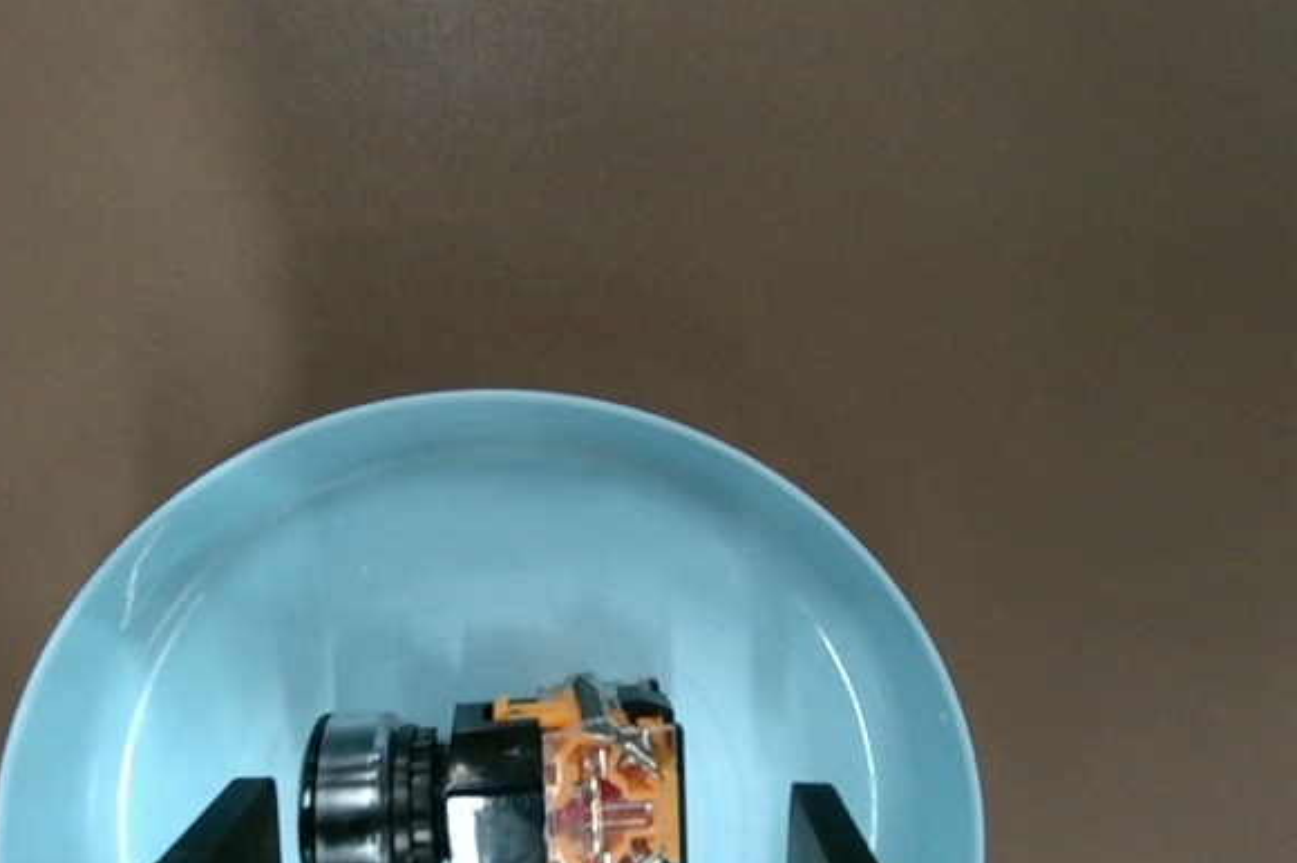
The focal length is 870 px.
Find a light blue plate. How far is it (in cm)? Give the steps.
Location: (414, 555)
Edges: (19, 710), (958, 710)
Span in the image = 958 - 19 = 939 px
True span: about 17.1 cm
Distance from the camera = focal length * true span / span in the image = 870 * 17.1 / 939 = 15.8 cm
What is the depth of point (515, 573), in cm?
17.2
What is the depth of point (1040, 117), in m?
0.17
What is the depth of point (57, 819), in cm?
16.3
